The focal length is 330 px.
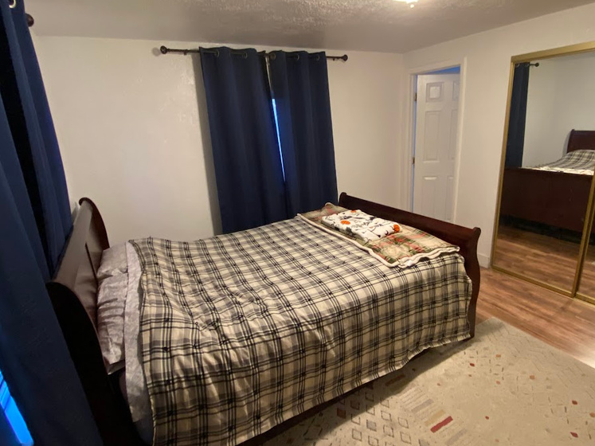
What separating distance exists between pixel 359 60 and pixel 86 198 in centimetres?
290

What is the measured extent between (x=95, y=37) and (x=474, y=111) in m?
3.20

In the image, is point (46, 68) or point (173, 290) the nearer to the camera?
point (173, 290)

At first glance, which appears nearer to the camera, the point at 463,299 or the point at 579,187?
the point at 463,299

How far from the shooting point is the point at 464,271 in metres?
1.97

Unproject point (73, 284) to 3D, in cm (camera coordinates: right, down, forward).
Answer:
(-80, 23, 130)

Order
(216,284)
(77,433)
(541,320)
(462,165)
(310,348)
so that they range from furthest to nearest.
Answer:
1. (462,165)
2. (541,320)
3. (216,284)
4. (310,348)
5. (77,433)

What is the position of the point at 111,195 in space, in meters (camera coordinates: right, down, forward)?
(-1.51, -0.23, 2.92)

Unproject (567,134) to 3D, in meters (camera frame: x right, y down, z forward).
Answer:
(2.15, -0.70, 2.39)

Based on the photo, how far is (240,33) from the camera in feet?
8.68

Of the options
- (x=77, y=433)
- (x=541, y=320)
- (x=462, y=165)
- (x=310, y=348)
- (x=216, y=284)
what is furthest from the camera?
(x=462, y=165)

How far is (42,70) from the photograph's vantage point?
8.40 ft

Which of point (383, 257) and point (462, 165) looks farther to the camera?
point (462, 165)

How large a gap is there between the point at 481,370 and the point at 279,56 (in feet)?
9.81

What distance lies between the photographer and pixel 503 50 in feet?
8.61

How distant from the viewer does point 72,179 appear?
279 cm

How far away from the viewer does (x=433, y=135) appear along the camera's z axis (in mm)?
3800

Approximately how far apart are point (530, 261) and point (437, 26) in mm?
2311

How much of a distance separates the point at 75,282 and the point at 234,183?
6.19ft

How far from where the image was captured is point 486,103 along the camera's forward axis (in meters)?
2.85

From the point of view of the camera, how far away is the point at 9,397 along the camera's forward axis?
140 centimetres

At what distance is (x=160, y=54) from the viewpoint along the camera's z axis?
2.81 m

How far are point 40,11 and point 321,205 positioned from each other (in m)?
2.49
